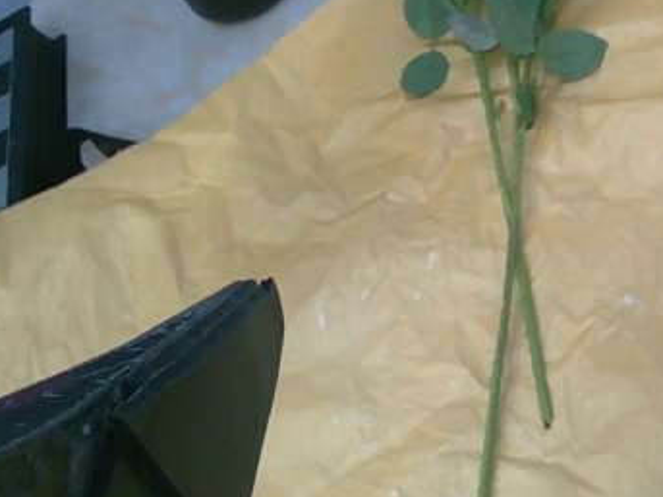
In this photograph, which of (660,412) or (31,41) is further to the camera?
(31,41)

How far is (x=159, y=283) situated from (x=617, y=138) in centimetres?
28.1

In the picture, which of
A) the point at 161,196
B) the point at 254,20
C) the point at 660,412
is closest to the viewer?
the point at 660,412

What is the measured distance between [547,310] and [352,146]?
0.173m

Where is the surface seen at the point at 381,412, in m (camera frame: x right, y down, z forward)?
(0.027, 0.083, 0.439)

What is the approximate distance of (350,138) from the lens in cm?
52.6

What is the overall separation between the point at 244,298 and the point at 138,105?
21.30 inches

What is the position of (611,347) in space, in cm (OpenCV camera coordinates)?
(13.4, 4.8, 38.8)

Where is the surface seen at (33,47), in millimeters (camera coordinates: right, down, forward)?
(-225, -157, 697)

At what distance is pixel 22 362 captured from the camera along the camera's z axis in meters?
0.527

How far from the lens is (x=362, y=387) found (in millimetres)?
450

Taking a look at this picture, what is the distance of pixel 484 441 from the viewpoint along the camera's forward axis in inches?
15.76

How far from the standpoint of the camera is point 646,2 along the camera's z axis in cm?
45.8

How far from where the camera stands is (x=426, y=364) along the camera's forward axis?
1.433ft

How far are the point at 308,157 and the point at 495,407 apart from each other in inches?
8.23

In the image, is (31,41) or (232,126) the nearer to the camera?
(232,126)

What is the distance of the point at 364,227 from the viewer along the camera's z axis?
48.6 cm

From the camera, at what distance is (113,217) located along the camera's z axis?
558 mm

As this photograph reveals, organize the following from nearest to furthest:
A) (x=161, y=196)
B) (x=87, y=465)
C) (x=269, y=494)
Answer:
(x=87, y=465)
(x=269, y=494)
(x=161, y=196)

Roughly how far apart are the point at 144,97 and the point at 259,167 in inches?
6.19

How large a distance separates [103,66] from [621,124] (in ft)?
1.419

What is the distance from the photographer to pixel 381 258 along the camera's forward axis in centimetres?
47.1

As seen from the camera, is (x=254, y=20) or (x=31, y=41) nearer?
(x=254, y=20)
